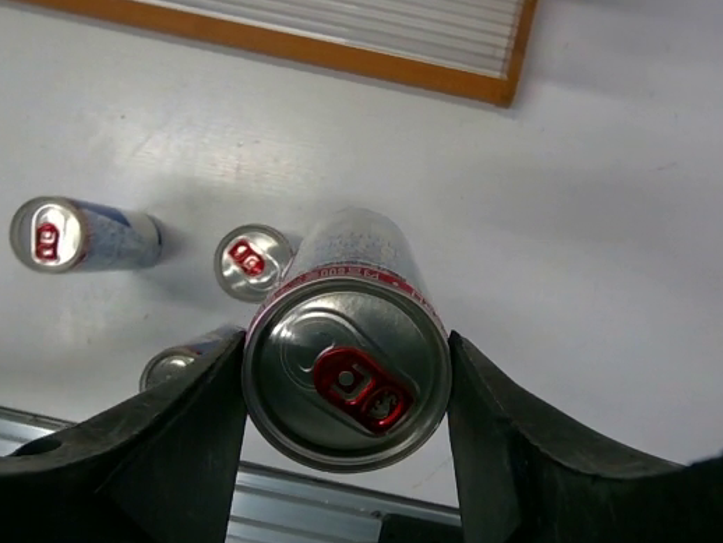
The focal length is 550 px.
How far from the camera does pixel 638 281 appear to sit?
0.47m

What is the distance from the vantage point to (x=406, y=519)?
48.3 cm

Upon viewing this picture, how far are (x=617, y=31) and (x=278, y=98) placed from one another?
0.984ft

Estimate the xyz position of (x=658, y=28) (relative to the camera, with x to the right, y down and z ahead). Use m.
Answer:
(0.256, -0.210, 0.469)

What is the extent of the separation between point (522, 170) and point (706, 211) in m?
0.16

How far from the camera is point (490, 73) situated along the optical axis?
0.48 m

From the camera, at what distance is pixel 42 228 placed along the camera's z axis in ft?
1.18

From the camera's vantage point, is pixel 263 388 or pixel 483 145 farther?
pixel 483 145

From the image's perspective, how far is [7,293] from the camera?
0.50 m

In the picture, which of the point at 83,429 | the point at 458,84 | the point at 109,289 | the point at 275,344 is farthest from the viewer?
the point at 109,289

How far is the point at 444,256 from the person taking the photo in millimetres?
482

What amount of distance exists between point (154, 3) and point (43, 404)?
375mm

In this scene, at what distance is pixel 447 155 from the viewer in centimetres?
47.9

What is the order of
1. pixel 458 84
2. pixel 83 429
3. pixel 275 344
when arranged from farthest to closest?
pixel 458 84 → pixel 275 344 → pixel 83 429

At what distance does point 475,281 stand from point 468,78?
17.1 cm

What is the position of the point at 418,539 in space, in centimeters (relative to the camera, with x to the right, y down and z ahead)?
(5.0, 23.7, 48.0)

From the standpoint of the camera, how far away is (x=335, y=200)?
1.589 feet

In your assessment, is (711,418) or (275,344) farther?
(711,418)

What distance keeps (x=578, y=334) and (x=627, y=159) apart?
15.7 cm

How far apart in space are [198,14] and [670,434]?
548 millimetres

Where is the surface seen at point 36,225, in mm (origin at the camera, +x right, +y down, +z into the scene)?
(-213, -30, 360)

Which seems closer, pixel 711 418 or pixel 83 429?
pixel 83 429

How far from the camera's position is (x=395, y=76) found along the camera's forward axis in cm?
46.1
